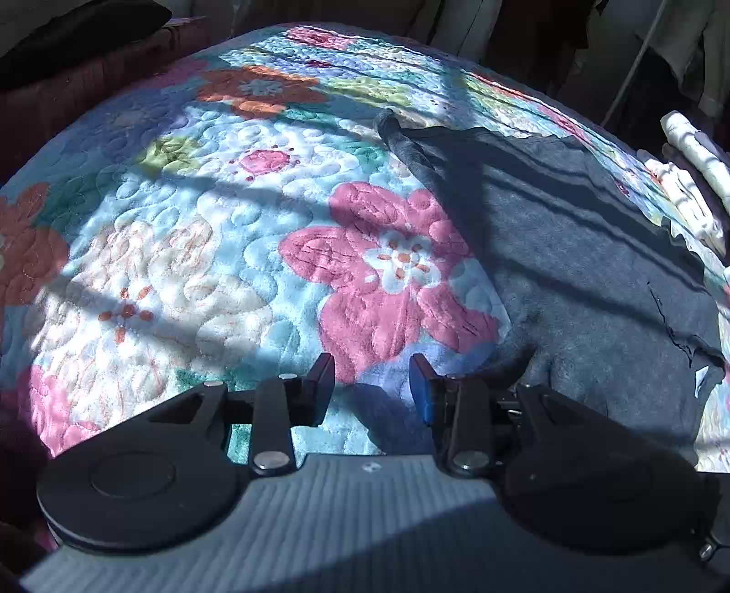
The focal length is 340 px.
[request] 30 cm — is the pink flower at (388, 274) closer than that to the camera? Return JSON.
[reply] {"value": true}
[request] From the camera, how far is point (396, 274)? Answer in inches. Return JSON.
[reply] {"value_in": 8.7}
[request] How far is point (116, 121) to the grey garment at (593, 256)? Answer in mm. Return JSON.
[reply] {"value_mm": 518}
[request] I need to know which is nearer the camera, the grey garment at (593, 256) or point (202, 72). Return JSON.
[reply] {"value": "grey garment at (593, 256)"}
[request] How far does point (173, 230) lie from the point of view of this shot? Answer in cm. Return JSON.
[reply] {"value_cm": 20.4}
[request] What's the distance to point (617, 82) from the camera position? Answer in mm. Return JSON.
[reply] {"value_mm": 920}
